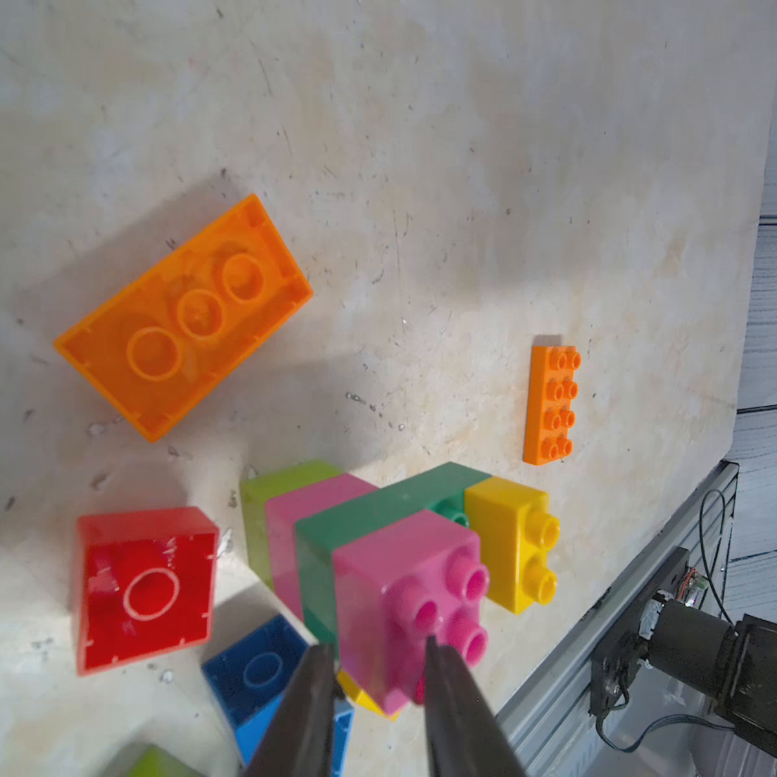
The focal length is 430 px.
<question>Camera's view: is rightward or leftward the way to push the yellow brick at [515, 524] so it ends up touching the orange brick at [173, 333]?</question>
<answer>leftward</answer>
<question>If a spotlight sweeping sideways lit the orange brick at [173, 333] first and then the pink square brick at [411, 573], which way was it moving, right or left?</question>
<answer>right</answer>
